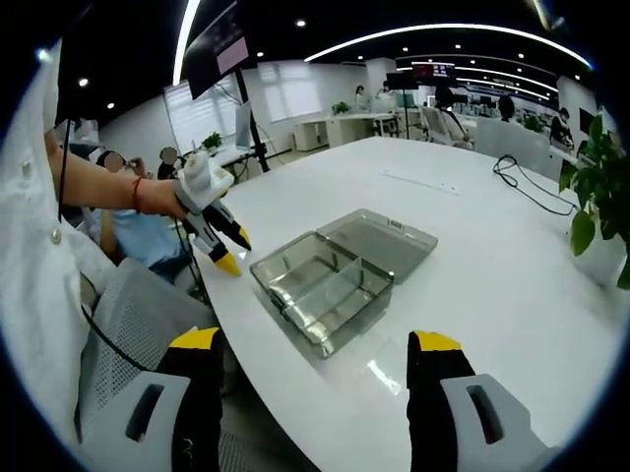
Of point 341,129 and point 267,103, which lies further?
point 267,103

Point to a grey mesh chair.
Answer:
(149, 315)

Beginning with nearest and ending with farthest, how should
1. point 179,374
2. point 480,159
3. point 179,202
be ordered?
1. point 179,374
2. point 179,202
3. point 480,159

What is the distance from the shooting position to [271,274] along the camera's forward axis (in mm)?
305

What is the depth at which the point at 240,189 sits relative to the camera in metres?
0.76

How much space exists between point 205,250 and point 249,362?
0.584ft

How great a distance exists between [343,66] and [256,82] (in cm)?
277.6

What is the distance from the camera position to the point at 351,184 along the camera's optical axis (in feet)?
1.89

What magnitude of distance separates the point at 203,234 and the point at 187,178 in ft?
0.29

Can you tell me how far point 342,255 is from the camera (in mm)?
290

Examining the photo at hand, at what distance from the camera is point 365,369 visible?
182 millimetres

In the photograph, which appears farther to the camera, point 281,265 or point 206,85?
point 206,85

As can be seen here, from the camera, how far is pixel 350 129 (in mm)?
3644

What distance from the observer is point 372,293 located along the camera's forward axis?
10.17 inches

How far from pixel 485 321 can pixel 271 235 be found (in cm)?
40.9

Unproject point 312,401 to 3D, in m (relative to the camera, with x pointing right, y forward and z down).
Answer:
(-0.003, 0.162, 0.160)

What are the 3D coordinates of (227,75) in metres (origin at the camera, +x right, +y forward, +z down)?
(-0.391, 0.648, -0.742)

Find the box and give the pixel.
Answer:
(321,281)

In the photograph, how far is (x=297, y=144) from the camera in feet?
15.61
